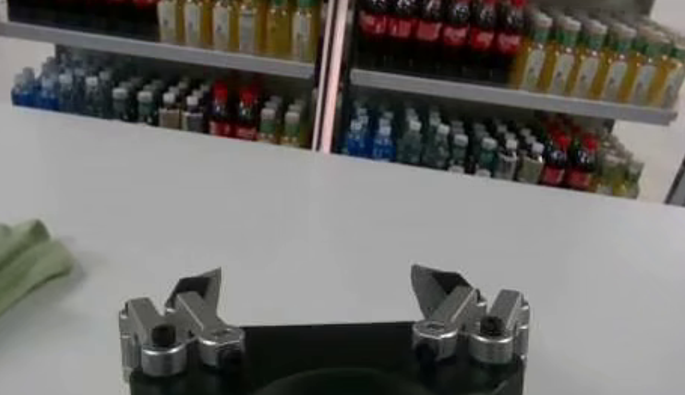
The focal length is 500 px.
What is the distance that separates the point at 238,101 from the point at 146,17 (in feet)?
1.07

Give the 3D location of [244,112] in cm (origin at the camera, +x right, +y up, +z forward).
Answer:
(-27.6, 23.8, 140.0)

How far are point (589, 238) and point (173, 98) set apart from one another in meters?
1.22

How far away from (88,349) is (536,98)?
127.5 centimetres

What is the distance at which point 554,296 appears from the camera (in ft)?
1.27

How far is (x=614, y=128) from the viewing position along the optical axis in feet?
5.52

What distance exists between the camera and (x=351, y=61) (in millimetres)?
1283

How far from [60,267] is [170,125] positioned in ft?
3.78

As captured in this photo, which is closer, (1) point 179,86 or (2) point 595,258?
(2) point 595,258

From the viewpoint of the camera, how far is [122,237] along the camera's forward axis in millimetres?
379

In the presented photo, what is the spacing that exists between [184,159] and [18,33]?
1145mm

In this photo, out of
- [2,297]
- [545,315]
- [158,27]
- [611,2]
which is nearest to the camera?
[2,297]

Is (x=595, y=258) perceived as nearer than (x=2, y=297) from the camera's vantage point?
No

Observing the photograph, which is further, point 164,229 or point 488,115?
point 488,115

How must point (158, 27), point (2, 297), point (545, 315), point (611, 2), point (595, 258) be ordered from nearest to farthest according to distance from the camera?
point (2, 297) → point (545, 315) → point (595, 258) → point (158, 27) → point (611, 2)

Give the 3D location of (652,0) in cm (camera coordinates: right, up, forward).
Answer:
(94.5, 59.8, 154.5)

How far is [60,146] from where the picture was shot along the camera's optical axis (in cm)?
50.6

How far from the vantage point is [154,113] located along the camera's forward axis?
1431 mm

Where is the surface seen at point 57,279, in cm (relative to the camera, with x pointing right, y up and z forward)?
(-19.0, -5.5, 32.6)

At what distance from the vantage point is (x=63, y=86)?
139.1 centimetres

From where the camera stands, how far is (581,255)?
17.77 inches

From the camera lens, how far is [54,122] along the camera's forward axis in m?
0.56

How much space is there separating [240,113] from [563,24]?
2.903 feet
